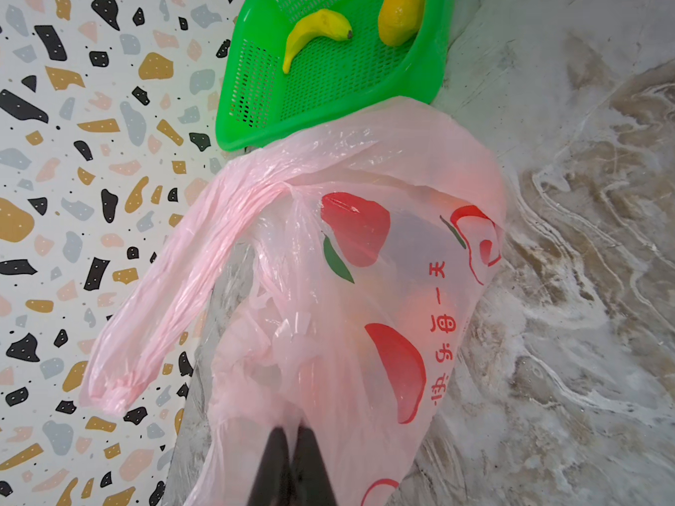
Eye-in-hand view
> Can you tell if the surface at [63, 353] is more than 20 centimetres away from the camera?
yep
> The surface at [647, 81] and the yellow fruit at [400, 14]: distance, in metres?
0.232 metres
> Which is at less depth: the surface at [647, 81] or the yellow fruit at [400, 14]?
the surface at [647, 81]
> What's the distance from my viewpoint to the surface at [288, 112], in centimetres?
57.1 centimetres
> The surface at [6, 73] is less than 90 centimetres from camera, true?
yep
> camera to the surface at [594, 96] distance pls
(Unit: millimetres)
306 millimetres
